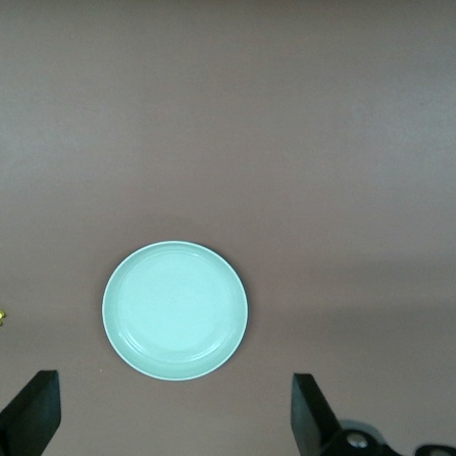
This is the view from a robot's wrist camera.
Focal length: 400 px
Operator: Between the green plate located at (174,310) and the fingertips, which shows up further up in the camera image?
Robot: The green plate located at (174,310).
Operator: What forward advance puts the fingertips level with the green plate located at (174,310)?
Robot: 38.9 centimeters.
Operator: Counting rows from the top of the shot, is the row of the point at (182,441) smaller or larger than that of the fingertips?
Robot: Larger.
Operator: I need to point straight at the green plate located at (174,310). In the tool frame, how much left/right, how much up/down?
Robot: Left 2.9 centimeters, down 8.8 centimeters.
